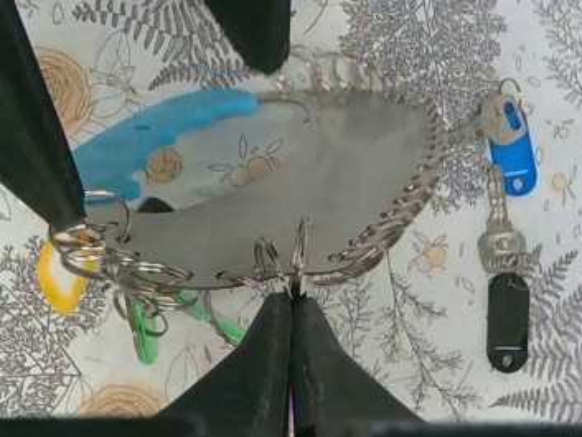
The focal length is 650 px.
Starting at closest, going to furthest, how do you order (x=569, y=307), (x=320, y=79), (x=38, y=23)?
(x=38, y=23) < (x=320, y=79) < (x=569, y=307)

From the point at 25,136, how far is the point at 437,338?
9.12 inches

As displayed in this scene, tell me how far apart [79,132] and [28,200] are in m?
0.15

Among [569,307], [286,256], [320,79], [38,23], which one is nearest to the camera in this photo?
[286,256]

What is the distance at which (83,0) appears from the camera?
11.03 inches

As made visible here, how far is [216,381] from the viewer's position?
93mm

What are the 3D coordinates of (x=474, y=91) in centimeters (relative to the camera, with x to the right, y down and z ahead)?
(9.1, -6.3, 32.1)

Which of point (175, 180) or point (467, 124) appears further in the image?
point (467, 124)

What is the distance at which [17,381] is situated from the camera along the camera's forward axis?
0.26 meters

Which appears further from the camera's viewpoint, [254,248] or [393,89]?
[393,89]

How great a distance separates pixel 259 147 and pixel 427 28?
0.347ft

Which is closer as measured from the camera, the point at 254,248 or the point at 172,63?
the point at 254,248

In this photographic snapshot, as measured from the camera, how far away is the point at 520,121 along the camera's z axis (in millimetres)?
320

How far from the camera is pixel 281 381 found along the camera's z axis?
0.09 meters

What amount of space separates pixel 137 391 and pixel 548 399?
0.651ft

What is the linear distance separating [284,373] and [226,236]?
0.07 metres

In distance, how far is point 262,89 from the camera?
11.62 inches

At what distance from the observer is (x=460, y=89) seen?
1.046 feet

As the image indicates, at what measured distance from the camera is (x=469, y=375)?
1.009ft

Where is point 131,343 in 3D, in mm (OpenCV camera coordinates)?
(-68, 53, 273)

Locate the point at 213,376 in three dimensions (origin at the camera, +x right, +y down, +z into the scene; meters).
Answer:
(-0.011, 0.023, 0.095)

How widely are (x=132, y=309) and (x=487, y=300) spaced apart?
0.17 meters

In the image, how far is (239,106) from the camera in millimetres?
268
